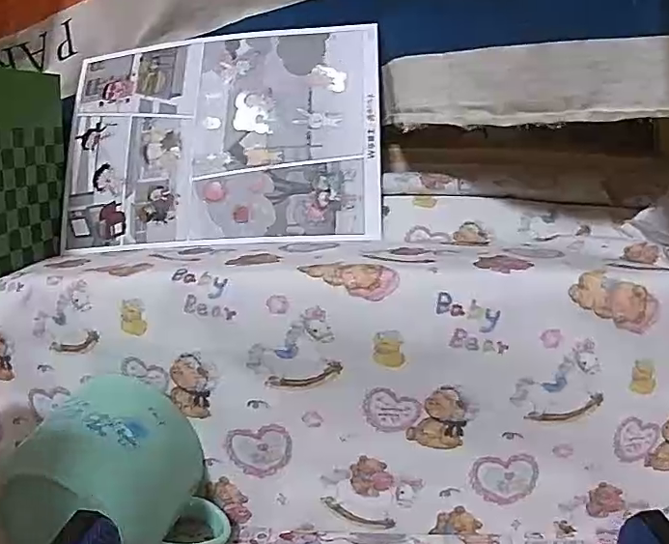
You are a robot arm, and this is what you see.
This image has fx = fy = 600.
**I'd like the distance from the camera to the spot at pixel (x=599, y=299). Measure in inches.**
10.5 in

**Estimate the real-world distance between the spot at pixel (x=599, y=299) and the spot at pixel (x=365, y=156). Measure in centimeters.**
18.5 cm

